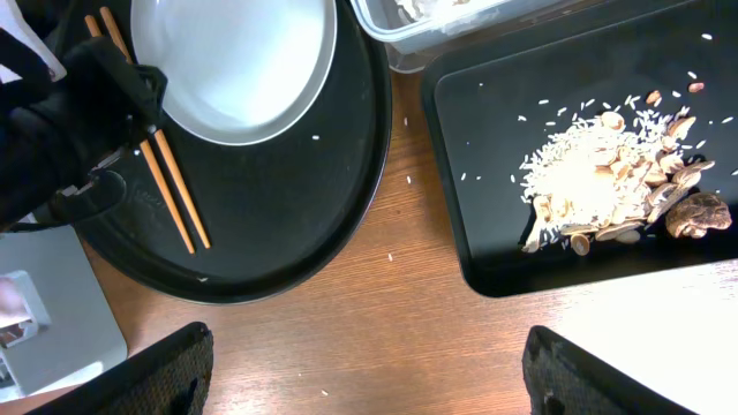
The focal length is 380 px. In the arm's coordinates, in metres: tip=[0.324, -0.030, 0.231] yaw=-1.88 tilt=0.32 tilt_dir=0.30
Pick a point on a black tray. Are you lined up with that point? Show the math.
Black tray: at (283, 190)
Spot straight below the gripper: (419, 203)
Error right in the picture ~ -0.125 m
Error up in the picture ~ 0.007 m
Picture right, in the arm's axes = (cos(yaw), sin(yaw)) = (cos(-1.88), sin(-1.88)) = (-0.304, -0.953)
Picture up, in the arm's axes = (-sin(yaw), cos(yaw)) = (0.953, -0.304)
Move = error right * picture right + error up * picture up = -0.125 * (-0.304, -0.953) + 0.007 * (0.953, -0.304) = (0.045, 0.117) m
New position = tip + move = (0.324, -0.030) + (0.045, 0.117) = (0.369, 0.087) m
Length of the move = sqrt(0.045**2 + 0.117**2) = 0.125 m
Lined up (within 0.02 m)? 0.125 >= 0.02, so no
